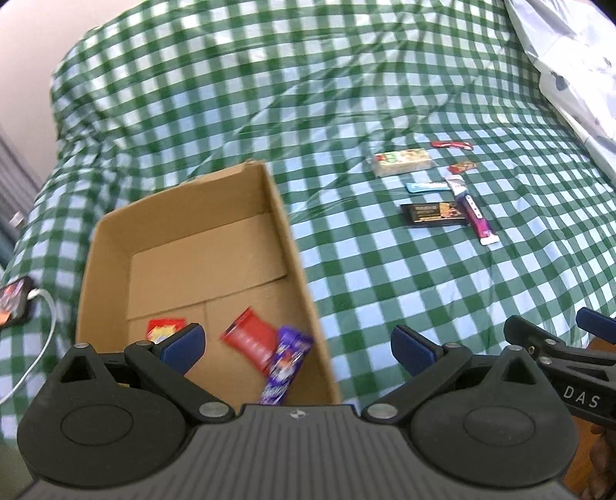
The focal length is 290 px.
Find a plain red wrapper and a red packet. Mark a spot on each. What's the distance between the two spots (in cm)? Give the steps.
Plain red wrapper: pixel (249, 334), depth ≈ 33.4 cm
Red packet: pixel (161, 329), depth ≈ 34.7 cm
Difference across the image ≈ 12.6 cm
Depth difference = 34.7 − 33.4 = 1.3 cm
Straight-line distance = √(difference across the image² + depth difference²) = √(12.6² + 1.3²) = 12.7 cm
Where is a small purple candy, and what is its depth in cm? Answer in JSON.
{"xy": [293, 344], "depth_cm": 28.9}
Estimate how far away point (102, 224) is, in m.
0.373
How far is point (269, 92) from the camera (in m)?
0.529
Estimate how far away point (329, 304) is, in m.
0.387
